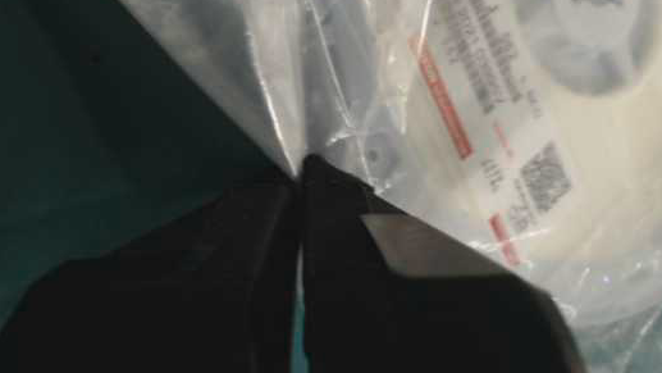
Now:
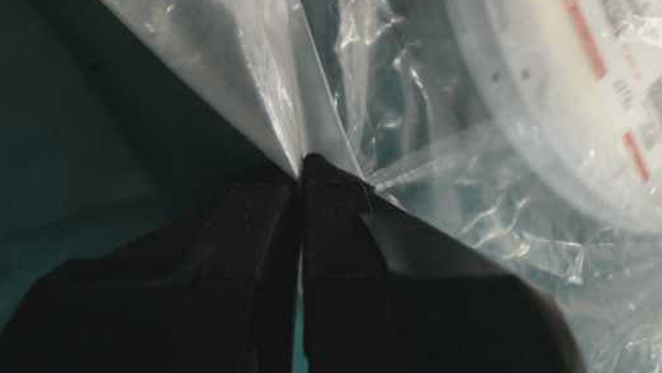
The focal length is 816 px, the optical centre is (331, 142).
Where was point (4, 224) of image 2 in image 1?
out of view
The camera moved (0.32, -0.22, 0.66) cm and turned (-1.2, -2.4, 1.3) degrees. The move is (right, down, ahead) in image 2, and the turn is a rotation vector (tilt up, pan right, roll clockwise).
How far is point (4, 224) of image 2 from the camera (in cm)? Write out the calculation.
In image 1: out of view, so can't triangulate
Depth ≈ 13.1 cm
